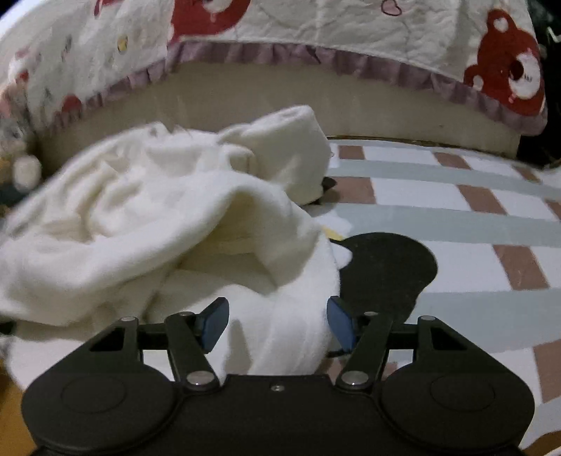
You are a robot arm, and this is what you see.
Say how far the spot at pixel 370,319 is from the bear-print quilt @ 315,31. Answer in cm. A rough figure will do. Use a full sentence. The distance from the spot at pixel 370,319 to the bear-print quilt @ 315,31 is 49 cm.
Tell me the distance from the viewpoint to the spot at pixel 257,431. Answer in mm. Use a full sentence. The estimated depth of the spot at pixel 257,431 from the camera is 42 mm.
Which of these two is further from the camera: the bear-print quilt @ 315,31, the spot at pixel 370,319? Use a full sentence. Comparing the bear-print quilt @ 315,31 with the spot at pixel 370,319, the object at greater depth is the bear-print quilt @ 315,31.
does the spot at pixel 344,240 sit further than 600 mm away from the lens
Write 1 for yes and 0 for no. 0
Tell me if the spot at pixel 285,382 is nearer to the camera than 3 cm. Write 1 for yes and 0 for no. 0
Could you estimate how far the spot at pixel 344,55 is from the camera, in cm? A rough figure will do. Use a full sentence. From where the picture was taken, the spot at pixel 344,55 is about 37 cm away.
